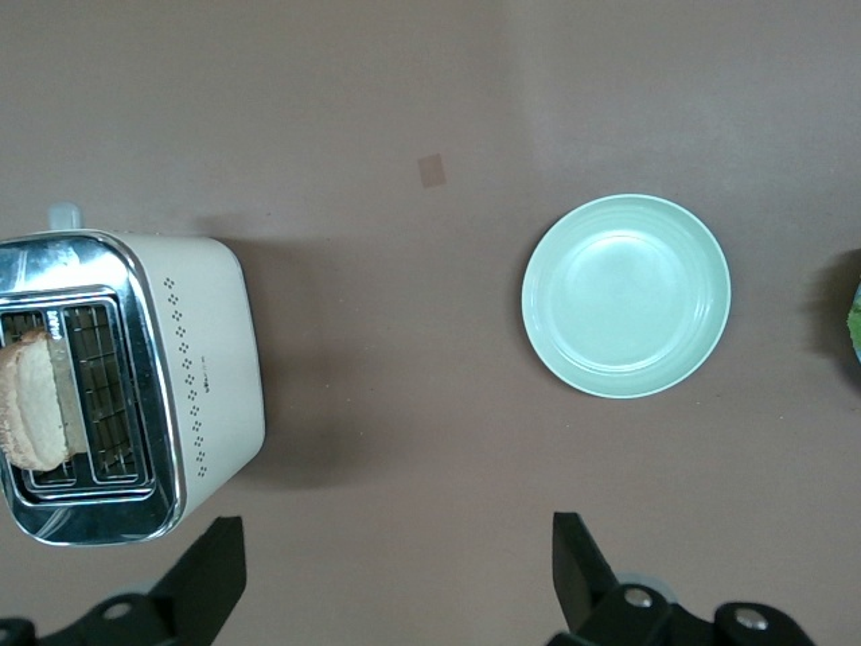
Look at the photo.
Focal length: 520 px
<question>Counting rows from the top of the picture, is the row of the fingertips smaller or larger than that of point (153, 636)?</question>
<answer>smaller</answer>
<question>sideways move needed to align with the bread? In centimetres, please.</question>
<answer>left by 28</answer>
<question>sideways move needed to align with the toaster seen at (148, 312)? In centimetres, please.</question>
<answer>left by 20</answer>
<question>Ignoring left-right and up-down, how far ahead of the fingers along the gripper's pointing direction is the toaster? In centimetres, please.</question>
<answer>22</answer>
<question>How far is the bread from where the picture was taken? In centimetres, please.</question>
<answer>37</answer>
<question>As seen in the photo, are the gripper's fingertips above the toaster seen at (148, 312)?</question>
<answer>no</answer>
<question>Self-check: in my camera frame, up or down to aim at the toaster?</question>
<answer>up</answer>
